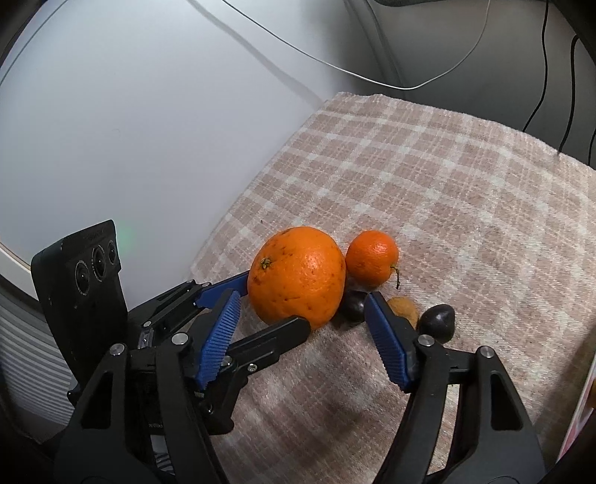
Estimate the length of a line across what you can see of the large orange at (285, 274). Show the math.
Physical span ≈ 6.1 cm
Edge pixels: (250, 270), (344, 282)
Span in the image = √((344 - 250)² + (282 - 270)²) = 95 px
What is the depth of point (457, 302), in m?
0.12
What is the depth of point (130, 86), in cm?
15.2
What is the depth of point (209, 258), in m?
0.26
